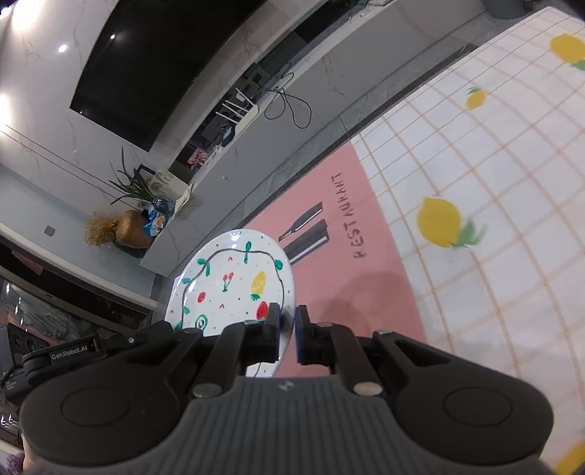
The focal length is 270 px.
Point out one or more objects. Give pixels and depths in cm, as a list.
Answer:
- wall screen (165, 55): 107.5 cm
- checked lemon-print tablecloth (494, 227): 19.9 cm
- word RESTAURANT (349, 216): 35.2 cm

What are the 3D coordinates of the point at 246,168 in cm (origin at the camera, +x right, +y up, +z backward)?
(-24.1, 44.8, -152.7)

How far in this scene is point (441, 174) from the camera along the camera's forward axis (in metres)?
0.266

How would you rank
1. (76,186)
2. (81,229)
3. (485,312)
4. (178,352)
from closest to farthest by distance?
1. (178,352)
2. (485,312)
3. (76,186)
4. (81,229)

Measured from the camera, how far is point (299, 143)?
1403mm

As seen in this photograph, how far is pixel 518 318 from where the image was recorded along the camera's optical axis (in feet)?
0.504

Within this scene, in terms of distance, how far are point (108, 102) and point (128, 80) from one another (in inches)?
7.97

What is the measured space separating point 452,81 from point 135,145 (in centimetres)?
175.0

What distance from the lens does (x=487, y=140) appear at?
22.9cm

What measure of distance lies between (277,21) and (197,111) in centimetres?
72.2

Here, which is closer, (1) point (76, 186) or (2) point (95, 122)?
(2) point (95, 122)

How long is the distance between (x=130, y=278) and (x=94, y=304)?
1.595 ft

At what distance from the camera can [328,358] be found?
89 mm

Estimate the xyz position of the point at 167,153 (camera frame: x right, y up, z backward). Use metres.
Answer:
(-0.826, 0.636, -1.672)

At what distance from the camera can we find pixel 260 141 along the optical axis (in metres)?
1.388

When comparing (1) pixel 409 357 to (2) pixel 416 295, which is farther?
(2) pixel 416 295

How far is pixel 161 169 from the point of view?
5.754 feet

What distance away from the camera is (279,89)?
122.4 cm
